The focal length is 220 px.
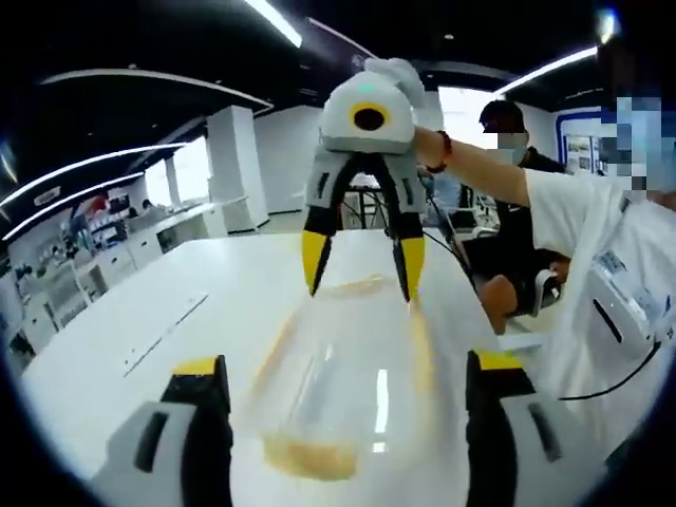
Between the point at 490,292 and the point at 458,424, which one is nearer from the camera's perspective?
the point at 458,424

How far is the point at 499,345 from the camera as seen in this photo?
235 millimetres

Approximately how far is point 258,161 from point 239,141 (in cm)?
97.1

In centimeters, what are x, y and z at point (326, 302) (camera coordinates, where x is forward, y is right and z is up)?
(39.7, -3.0, -9.1)

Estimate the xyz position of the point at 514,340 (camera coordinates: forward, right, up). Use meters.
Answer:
(0.416, 0.445, -0.229)

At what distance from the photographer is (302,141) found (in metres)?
4.179

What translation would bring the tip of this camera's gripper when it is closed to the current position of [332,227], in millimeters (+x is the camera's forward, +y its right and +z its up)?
(61, -7, 71)

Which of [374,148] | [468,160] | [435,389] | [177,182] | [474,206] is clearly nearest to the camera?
[374,148]

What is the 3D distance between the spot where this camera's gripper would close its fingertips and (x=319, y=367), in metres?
0.168

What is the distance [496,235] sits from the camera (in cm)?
93.4

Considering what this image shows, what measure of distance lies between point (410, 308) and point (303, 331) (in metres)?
0.177

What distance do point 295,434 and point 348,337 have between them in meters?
0.163

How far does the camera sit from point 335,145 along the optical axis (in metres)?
0.175

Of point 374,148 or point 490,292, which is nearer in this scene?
point 374,148

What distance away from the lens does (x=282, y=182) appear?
455.1cm

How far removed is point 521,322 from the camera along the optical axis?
1.004 meters

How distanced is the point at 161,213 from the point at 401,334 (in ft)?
13.952

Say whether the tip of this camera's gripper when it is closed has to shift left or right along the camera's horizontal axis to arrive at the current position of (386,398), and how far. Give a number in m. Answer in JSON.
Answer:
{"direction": "right", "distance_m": 0.049}

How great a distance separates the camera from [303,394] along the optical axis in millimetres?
218

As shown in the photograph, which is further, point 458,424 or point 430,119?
point 430,119

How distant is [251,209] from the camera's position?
3.911 metres

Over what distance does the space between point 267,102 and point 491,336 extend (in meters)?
5.045

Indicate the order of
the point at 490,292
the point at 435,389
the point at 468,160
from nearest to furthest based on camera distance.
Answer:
the point at 435,389
the point at 468,160
the point at 490,292

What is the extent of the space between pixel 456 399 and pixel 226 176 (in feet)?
14.707

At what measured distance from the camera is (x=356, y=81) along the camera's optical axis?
13.8 cm

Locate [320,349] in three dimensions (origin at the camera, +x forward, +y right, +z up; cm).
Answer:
(28.9, -3.2, -13.4)

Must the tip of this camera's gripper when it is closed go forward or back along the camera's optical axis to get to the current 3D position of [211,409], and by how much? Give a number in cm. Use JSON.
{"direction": "back", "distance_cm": 6.8}
